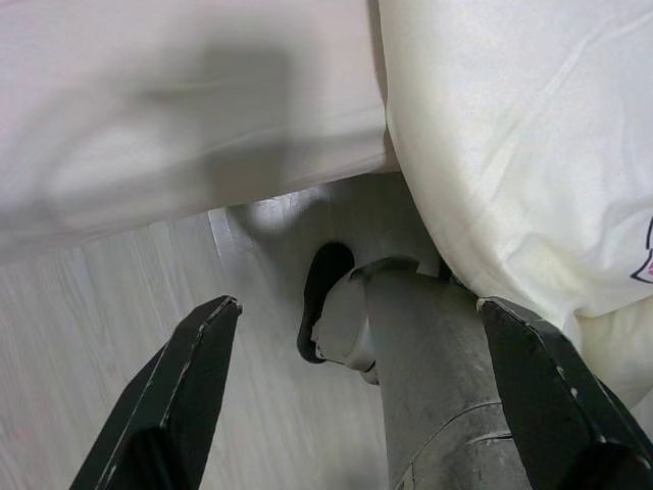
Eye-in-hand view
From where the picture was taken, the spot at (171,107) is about 0.174 meters away.
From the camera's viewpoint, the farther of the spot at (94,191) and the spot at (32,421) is the spot at (32,421).
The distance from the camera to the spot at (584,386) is 0.073 meters.
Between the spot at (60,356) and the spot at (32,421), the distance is 0.109 meters.
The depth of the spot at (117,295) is 0.595 meters.
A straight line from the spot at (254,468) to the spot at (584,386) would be 0.707 meters long.
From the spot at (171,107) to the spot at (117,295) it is 0.501 meters.
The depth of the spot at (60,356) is 0.598 meters.
